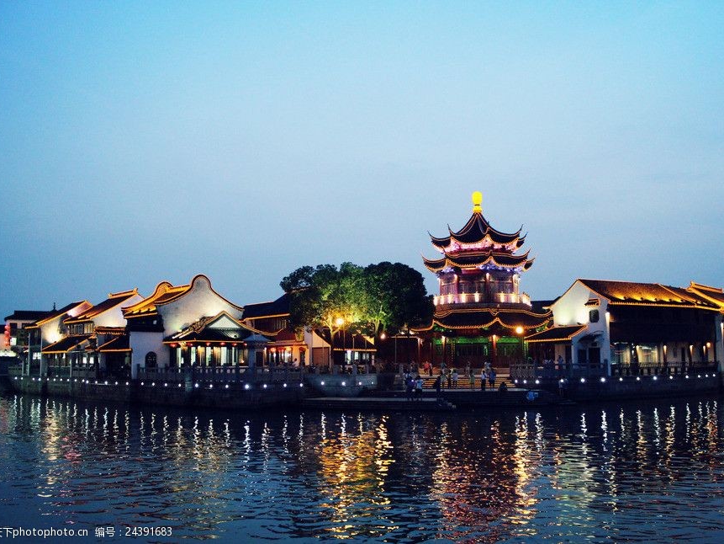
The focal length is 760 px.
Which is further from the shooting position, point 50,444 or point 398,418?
point 398,418

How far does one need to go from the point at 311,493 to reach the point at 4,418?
120 ft

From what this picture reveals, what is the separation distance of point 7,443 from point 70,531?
802 inches

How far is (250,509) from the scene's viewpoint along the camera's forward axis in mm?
21535

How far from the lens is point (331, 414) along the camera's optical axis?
165ft

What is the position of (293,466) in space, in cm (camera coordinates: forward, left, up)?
(2870, 259, -732)

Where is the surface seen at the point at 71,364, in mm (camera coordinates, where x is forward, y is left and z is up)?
(79126, 29907, -9478)

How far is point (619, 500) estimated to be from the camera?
859 inches

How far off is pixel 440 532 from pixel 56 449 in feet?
73.6

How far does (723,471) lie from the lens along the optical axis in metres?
26.5

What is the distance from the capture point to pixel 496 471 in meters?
27.1

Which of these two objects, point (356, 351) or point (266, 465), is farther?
point (356, 351)

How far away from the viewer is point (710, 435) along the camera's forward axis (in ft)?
122

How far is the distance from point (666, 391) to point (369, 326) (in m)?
26.3

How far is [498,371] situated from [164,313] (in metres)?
32.7

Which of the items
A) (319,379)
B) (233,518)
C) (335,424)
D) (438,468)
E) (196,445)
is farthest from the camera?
(319,379)

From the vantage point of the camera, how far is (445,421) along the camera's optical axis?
44331 millimetres

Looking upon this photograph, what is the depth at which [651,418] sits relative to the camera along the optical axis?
46547 mm

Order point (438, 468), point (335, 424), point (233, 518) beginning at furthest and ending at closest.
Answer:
point (335, 424) > point (438, 468) > point (233, 518)

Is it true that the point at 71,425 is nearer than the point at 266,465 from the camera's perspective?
No

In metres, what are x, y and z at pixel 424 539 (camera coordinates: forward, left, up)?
(18.31, -1.50, -6.43)

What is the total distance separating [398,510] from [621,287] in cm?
5742

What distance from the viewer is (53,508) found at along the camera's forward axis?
72.0 ft
